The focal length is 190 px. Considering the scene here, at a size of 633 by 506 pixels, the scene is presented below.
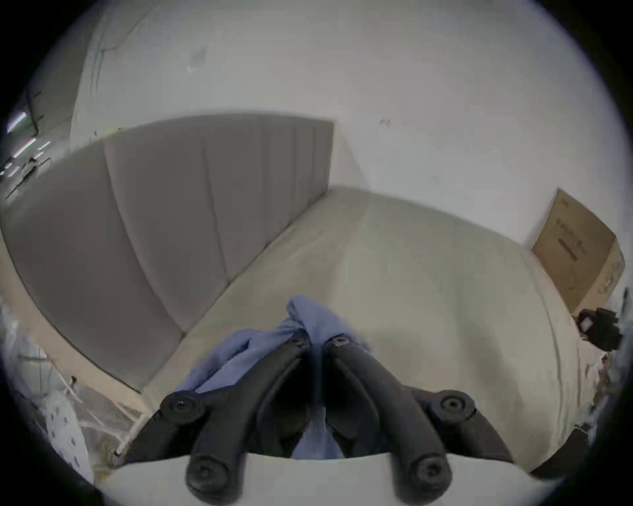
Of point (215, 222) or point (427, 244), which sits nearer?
point (215, 222)

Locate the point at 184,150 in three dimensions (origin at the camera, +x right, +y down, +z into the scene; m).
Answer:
(-0.199, -0.156, 0.208)

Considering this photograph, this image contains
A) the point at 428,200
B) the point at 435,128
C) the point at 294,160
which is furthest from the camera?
the point at 428,200

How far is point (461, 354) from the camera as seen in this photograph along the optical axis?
0.911ft

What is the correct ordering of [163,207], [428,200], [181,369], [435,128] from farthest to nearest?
[428,200] > [435,128] > [181,369] > [163,207]

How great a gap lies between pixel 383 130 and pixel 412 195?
1.277 ft

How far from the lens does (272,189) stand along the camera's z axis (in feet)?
1.56

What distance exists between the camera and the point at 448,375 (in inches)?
9.80

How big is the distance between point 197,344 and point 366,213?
2.454 feet

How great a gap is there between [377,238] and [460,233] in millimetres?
485

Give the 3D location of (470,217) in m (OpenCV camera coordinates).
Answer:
(0.900, -0.211, 0.842)

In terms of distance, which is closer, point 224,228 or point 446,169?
point 224,228

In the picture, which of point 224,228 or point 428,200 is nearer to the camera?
point 224,228

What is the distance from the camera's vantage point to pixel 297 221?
0.68 m

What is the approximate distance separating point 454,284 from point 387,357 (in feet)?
1.08

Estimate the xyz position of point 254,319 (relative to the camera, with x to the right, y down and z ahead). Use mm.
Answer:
(-126, 132, 353)

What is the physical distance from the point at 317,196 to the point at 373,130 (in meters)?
0.47

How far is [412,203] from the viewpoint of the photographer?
3.102 feet

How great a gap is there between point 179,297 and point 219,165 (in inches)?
9.82

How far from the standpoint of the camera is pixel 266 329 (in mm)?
335

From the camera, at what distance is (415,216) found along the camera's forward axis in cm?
79.6

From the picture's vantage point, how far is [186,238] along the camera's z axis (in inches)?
10.59

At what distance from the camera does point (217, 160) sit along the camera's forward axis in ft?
0.90
